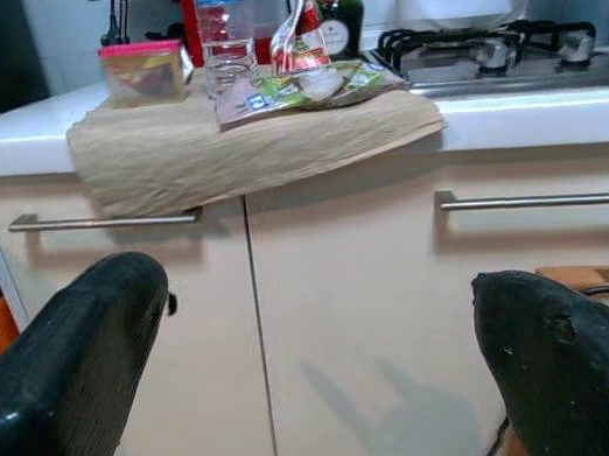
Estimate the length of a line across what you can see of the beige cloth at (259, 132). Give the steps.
Actual span ~ 30.8 cm
Opposite edges: (78, 171), (424, 98)
Span in the image = sqrt((424 - 78)**2 + (171 - 98)**2) = 354 px
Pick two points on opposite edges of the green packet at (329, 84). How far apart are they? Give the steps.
Actual span ~ 16.5 cm
Opposite edges: (216, 107), (392, 72)
Span in the image = sqrt((392 - 216)**2 + (107 - 72)**2) = 179 px
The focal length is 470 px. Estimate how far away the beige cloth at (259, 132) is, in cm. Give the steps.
Depth = focal length * actual span / span in the image = 470 * 30.8 / 354 = 40.9 cm
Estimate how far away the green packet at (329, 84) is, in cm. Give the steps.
Depth = focal length * actual span / span in the image = 470 * 16.5 / 179 = 43.3 cm
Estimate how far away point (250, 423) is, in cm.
57.9
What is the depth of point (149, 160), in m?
0.41
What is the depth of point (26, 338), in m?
0.07
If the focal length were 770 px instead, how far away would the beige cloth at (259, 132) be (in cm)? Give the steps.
Depth = focal length * actual span / span in the image = 770 * 30.8 / 354 = 67.0 cm
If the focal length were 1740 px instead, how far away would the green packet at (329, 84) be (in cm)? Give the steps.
Depth = focal length * actual span / span in the image = 1740 * 16.5 / 179 = 160.4 cm
